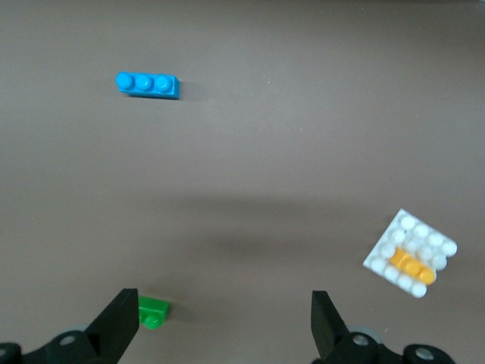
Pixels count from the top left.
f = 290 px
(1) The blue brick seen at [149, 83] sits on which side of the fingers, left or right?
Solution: left
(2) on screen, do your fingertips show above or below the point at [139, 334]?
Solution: above
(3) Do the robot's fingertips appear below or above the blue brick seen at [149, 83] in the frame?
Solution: below
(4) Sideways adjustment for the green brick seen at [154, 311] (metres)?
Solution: 0.160 meters to the left
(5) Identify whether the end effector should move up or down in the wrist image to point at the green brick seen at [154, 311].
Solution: down
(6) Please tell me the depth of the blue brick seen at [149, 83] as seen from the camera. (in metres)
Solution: about 0.476 meters
